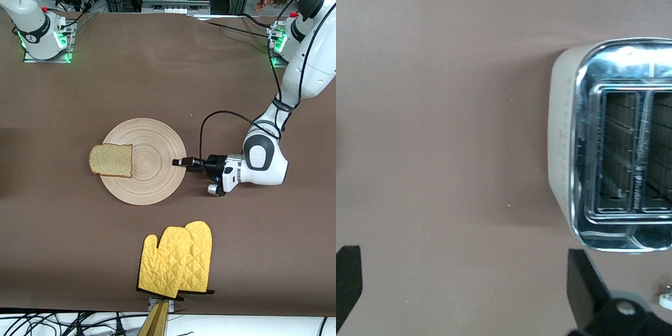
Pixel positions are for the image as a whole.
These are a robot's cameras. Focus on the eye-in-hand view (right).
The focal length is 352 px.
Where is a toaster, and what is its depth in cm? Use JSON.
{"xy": [642, 146], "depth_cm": 39.8}
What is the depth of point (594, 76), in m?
0.376
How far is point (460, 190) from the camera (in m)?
0.590
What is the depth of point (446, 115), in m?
0.567
